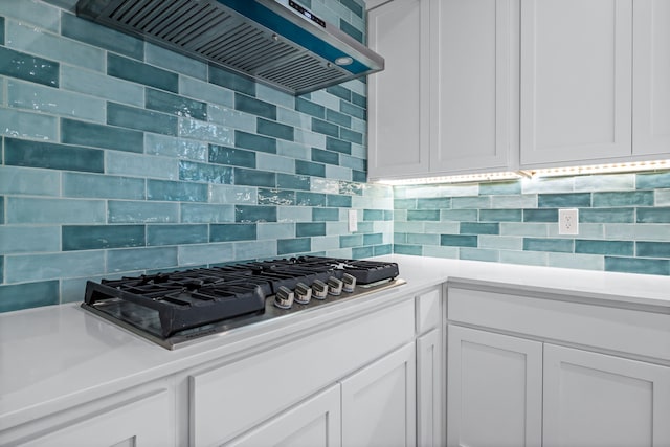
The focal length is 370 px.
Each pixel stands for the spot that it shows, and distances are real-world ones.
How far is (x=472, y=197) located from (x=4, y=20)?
6.58ft

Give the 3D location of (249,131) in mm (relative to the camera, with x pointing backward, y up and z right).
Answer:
(-1524, 377, -349)

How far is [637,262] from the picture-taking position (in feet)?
5.39

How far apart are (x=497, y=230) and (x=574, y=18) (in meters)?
1.01

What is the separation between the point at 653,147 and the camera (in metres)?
1.39

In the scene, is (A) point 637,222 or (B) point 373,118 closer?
(A) point 637,222

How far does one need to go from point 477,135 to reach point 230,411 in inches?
62.3

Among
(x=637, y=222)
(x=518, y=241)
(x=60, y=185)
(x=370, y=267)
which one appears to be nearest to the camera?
(x=60, y=185)

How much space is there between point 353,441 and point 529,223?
4.60 ft

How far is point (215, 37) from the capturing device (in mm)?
1180

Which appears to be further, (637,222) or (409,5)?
(409,5)

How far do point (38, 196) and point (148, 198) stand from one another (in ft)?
0.93

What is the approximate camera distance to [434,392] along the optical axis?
1.54 m

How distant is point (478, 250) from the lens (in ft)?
6.81

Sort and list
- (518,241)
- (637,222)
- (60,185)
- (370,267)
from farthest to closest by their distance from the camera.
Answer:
(518,241) > (637,222) > (370,267) > (60,185)

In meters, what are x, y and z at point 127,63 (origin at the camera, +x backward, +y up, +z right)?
(-1.15, 0.49, -0.64)

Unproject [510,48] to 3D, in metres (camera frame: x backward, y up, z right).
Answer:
(-1.69, 0.79, 0.80)

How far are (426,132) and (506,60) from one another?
1.55 ft

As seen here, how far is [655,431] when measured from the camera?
1.18 metres

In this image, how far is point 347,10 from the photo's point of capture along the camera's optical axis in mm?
2074

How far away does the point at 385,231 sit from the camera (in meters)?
2.35

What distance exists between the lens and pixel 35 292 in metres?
0.97

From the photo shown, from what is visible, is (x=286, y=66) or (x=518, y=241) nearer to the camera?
(x=286, y=66)
